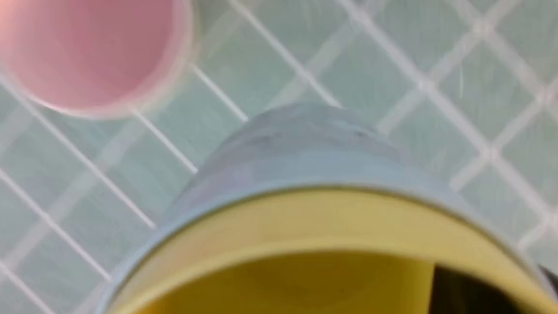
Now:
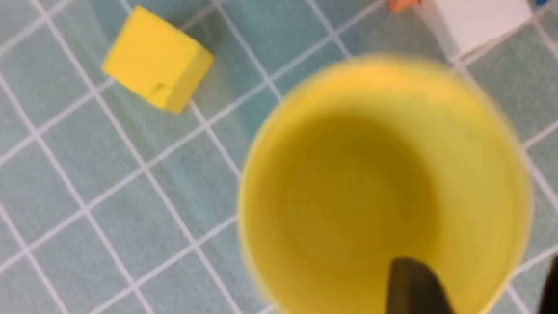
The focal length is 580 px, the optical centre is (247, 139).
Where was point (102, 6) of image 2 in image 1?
out of view
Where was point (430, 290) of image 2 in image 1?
on the gripper
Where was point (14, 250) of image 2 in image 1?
out of view
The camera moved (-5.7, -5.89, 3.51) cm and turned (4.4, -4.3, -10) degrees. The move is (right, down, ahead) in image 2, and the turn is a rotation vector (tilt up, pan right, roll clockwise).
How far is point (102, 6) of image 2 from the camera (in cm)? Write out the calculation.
Match in image 1: out of view, so can't triangulate
Depth by eye ≈ 31.2 cm
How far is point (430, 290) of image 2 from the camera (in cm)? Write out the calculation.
Match in image 1: it moves with the camera, so can't triangulate
Depth by eye ≈ 9.6 cm
